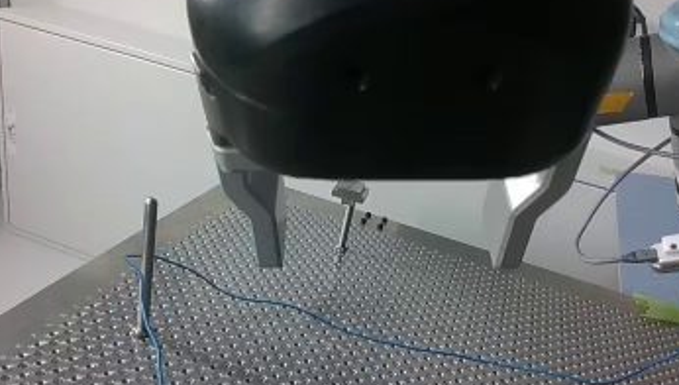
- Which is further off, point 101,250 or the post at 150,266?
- Farther: point 101,250
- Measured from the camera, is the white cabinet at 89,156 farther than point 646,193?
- yes
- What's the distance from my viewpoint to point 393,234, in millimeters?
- Approximately 970 millimeters.
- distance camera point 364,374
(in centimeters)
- Looks like 63.6 centimeters.
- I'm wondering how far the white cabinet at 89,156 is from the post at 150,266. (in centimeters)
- Best guess: 129.0 centimeters.
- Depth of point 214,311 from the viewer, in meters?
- 0.688 meters, roughly.
